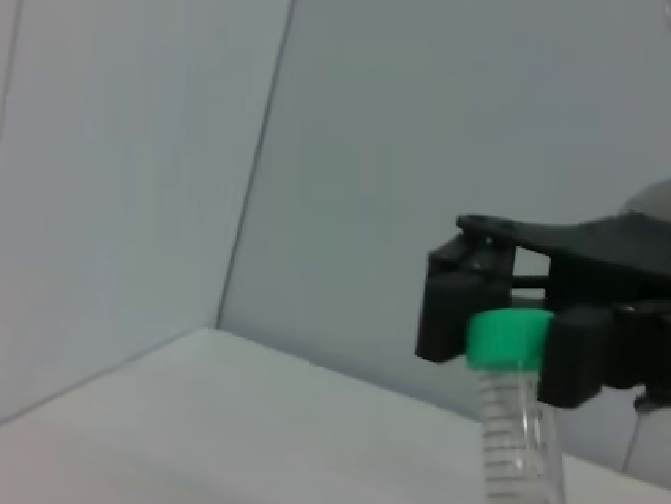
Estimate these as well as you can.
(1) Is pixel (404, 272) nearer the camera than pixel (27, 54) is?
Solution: No.
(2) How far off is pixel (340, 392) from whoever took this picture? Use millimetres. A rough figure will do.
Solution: Roughly 836 mm.
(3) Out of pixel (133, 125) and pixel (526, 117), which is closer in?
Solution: Pixel (133, 125).
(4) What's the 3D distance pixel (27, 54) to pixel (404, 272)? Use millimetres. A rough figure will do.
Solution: Roughly 439 mm.
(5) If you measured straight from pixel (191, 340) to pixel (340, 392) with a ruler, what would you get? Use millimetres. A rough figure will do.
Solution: Roughly 141 mm.
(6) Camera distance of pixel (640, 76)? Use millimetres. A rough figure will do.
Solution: Roughly 786 mm.
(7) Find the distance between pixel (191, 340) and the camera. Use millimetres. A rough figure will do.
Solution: Roughly 860 mm.
